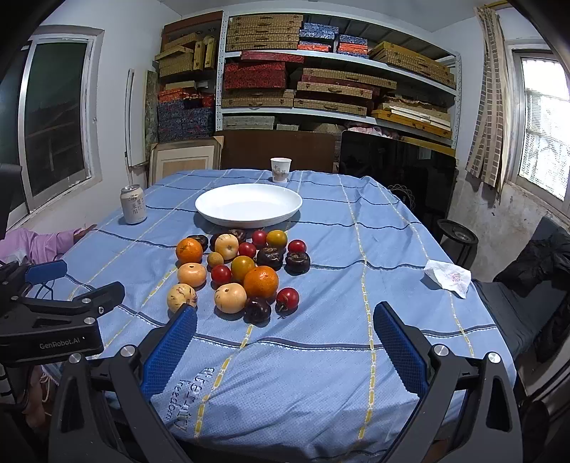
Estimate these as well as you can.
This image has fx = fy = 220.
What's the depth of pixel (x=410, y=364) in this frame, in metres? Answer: About 0.068 m.
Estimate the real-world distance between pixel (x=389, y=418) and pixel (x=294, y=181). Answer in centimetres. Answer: That's roughly 76.0 cm.
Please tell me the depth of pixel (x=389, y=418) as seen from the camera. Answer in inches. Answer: Looks like 5.5 in.
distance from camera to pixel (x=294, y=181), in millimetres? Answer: That's 787 mm.
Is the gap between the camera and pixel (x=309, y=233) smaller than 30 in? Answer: yes
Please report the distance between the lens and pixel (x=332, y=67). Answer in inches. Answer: Looks like 50.7 in.
